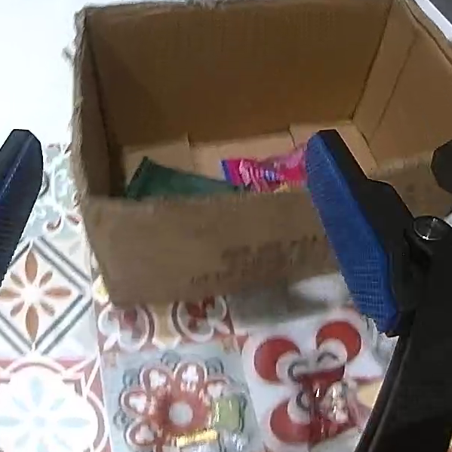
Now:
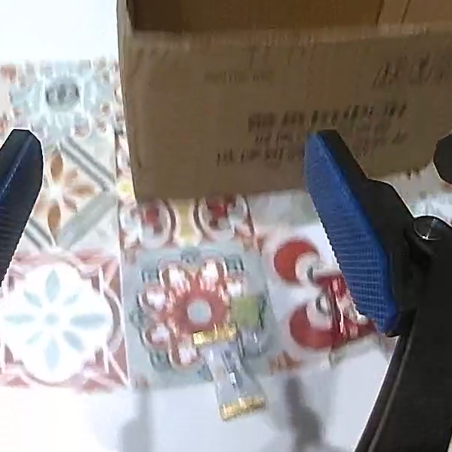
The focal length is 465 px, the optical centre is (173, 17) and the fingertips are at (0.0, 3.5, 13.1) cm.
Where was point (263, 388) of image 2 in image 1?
out of view
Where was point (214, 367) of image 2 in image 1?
out of view
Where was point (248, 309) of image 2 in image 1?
[229, 412]
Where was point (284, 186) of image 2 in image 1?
[264, 285]
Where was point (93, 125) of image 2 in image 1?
[65, 219]
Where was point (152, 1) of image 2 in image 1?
[119, 93]
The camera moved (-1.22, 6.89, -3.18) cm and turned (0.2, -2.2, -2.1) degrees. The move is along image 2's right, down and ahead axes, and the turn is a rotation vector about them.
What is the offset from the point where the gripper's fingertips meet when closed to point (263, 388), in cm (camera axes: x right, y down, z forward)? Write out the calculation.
In image 1: out of view, so can't triangulate
Depth by eye: about 20.1 cm
Right of the camera: about 5.2 cm
Down from the camera: about 21.4 cm
From the fingertips = (right, down, depth) - fingertips = (5.2, 21.4, 20.1) - (0.0, 3.5, 13.1) = (5.2, 17.9, 7.0) cm
If I closed now, would that point be between the fingertips? no
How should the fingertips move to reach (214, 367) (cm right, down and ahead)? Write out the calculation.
In image 1: out of view, so can't triangulate
Depth by eye: about 20.8 cm
Right of the camera: about 2.3 cm
Down from the camera: about 19.9 cm
From the fingertips = (right, down, depth) - fingertips = (2.3, 19.9, 20.8) - (0.0, 3.5, 13.1) = (2.3, 16.4, 7.7) cm
If I closed now, would that point be between the fingertips? no
